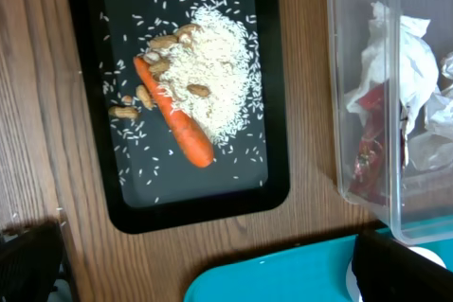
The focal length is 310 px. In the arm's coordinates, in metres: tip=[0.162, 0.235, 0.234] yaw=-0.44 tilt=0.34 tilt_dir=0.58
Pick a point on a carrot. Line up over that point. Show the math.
Carrot: pixel (193, 142)
Where the gripper would land: (167, 127)
Gap right in the image ≈ 0.025 m
Gap up in the image ≈ -0.013 m
Image right, in the arm's axes = (cos(yaw), sin(yaw)) = (cos(-0.44), sin(-0.44)) = (0.905, -0.426)
Image up, in the arm's axes = (-sin(yaw), cos(yaw)) = (0.426, 0.905)
Move = gap right · image right + gap up · image up = 0.025 · (0.905, -0.426) + (-0.013) · (0.426, 0.905) = (0.017, -0.022) m
Target = tip + move = (0.162, 0.235) + (0.017, -0.022) = (0.179, 0.213) m
Length of the move = √(0.017² + (-0.022)²) = 0.028 m
Lined up before moving (within 0.02 m)? 0.028 ≥ 0.02, so no
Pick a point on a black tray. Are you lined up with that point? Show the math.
Black tray: pixel (227, 189)
Where the gripper would land: (167, 127)
Gap right in the image ≈ 0.068 m
Gap up in the image ≈ -0.073 m
Image right, in the arm's axes = (cos(yaw), sin(yaw)) = (cos(-0.44), sin(-0.44)) = (0.905, -0.426)
Image up, in the arm's axes = (-sin(yaw), cos(yaw)) = (0.426, 0.905)
Move = gap right · image right + gap up · image up = 0.068 · (0.905, -0.426) + (-0.073) · (0.426, 0.905) = (0.030, -0.095) m
Target = tip + move = (0.162, 0.235) + (0.030, -0.095) = (0.192, 0.140) m
Length of the move = √(0.030² + (-0.095)²) = 0.100 m
Lined up (within 0.02 m)? 0.100 ≥ 0.02, so no
